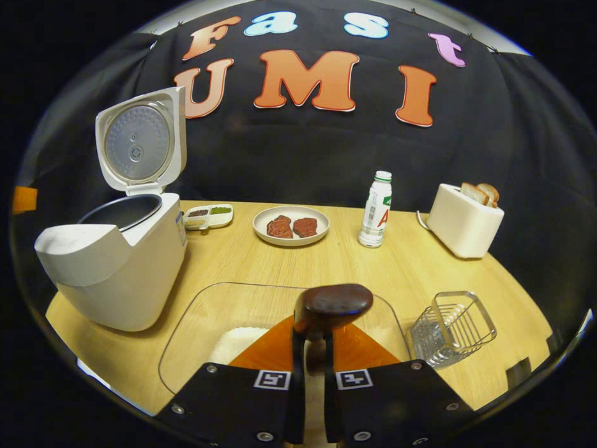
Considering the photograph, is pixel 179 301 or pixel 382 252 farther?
pixel 382 252

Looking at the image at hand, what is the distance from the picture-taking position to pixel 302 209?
0.614 meters

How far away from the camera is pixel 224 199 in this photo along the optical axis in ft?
2.771

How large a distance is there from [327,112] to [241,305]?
69.6 centimetres

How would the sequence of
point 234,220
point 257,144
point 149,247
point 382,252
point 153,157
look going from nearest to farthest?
point 149,247 → point 153,157 → point 382,252 → point 234,220 → point 257,144

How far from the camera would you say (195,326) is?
24.1 centimetres

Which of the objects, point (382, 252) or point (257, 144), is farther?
point (257, 144)

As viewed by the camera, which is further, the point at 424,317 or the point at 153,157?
the point at 153,157

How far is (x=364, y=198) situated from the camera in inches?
30.36

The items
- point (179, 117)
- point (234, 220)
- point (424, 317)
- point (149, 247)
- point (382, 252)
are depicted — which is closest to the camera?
point (424, 317)

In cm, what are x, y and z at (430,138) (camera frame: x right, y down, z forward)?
(50.8, -38.5, 61.2)

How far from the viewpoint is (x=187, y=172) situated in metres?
0.793

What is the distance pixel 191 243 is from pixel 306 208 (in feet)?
1.126

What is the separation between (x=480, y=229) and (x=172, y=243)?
25.25 inches

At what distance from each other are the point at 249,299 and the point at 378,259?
281 millimetres

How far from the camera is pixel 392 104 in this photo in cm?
56.9

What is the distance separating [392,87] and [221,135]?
2.228ft

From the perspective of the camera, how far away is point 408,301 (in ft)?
0.961

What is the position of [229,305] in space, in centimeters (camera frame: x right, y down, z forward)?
(-11.3, 14.6, 29.3)

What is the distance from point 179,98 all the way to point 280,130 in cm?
46.4

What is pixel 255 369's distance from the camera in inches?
2.58

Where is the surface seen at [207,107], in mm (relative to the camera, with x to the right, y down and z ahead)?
(-369, -524, 631)

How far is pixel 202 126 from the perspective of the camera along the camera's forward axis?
678 mm
